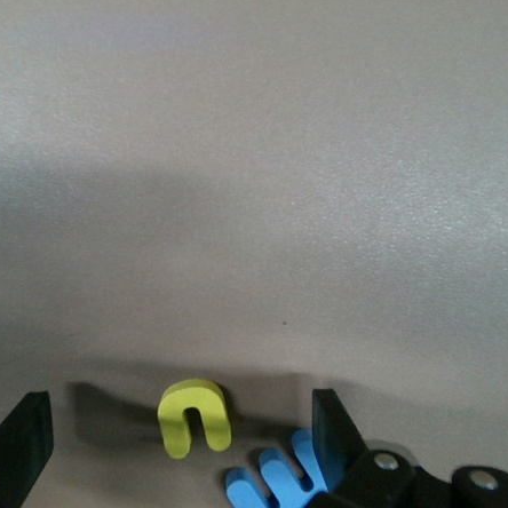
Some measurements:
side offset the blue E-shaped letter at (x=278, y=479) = right by 3.4 centimeters
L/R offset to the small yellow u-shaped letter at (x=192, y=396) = right by 0.4 centimeters
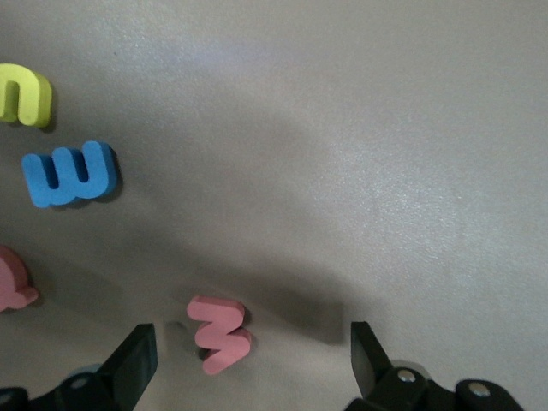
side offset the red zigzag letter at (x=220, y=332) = left by 1.4 centimeters
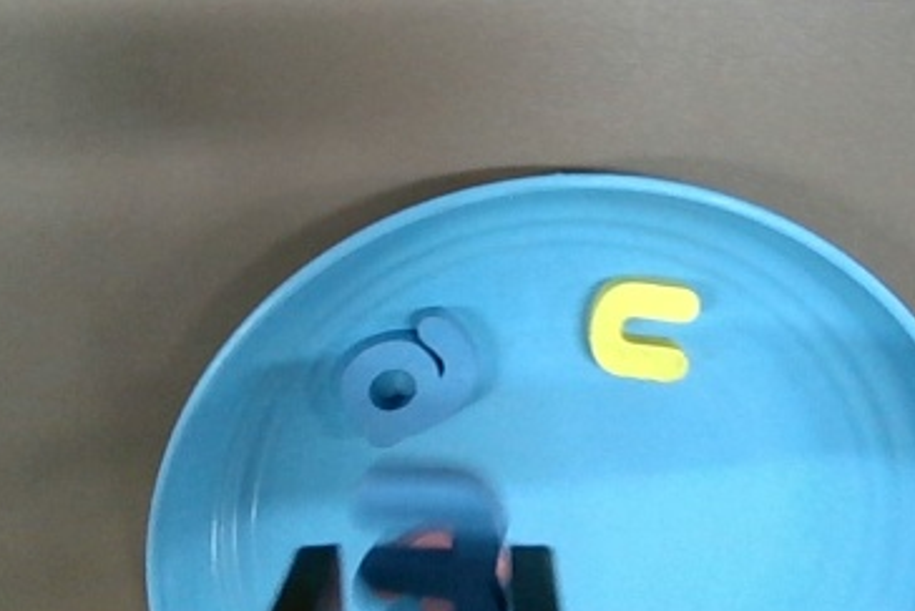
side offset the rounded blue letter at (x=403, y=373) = left by 0.8 centimeters
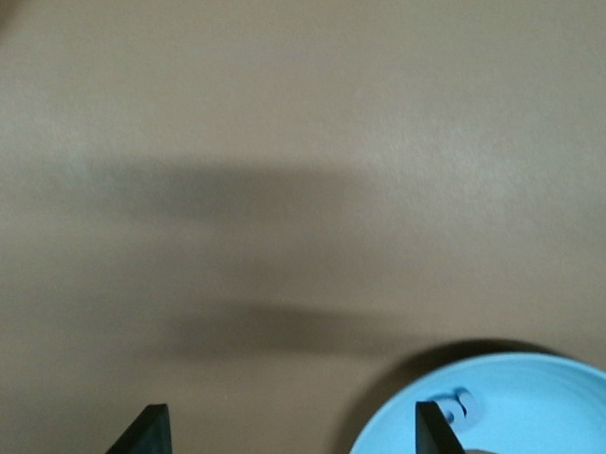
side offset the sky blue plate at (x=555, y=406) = right by 14.9 centimeters
